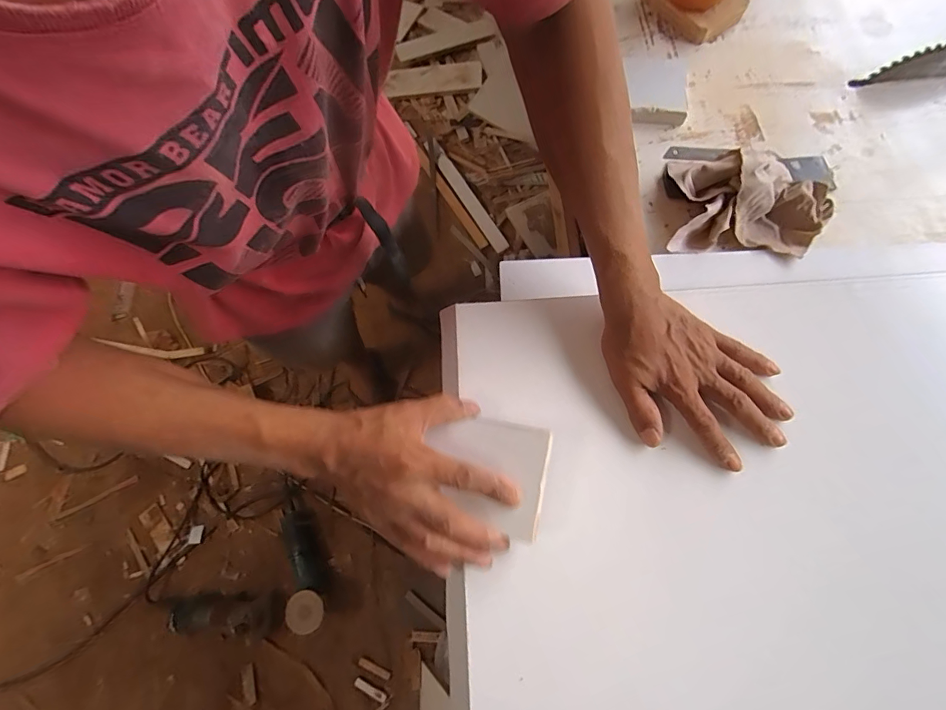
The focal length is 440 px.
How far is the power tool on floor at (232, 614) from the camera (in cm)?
103.7
